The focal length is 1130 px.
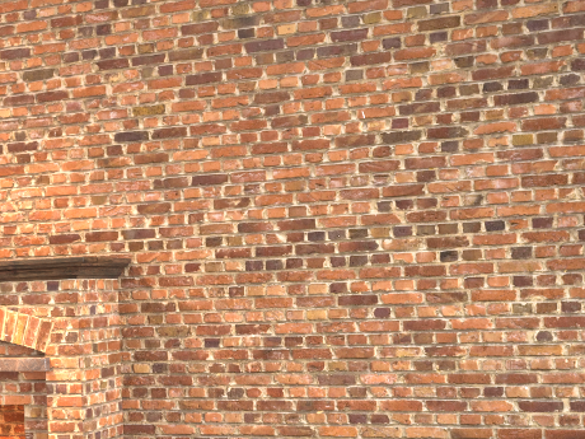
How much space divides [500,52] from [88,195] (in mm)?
2642

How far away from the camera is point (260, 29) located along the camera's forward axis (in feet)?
22.6

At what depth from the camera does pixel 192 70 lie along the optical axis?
700cm

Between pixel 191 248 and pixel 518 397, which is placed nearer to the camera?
pixel 518 397

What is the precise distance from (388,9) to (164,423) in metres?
2.80

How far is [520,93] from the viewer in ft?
21.0

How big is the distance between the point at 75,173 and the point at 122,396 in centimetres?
146

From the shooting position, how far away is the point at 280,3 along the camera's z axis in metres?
6.85

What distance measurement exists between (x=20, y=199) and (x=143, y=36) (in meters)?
1.32

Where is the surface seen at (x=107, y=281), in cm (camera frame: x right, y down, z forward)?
(-115, 38, 695)

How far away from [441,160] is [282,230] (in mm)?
1006

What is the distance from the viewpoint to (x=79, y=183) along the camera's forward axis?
720 cm

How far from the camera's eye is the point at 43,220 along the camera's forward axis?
7.26m

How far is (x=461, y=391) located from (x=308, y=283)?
1083mm

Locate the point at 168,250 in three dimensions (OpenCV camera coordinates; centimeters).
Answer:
(-77, 19, 699)

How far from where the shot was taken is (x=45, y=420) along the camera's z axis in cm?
670

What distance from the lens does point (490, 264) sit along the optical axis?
6.41 metres

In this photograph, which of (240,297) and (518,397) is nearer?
(518,397)

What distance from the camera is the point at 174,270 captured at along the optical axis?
6971mm

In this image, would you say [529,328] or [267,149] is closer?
[529,328]

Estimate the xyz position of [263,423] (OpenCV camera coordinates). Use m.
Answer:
(-0.17, 1.23, 6.75)
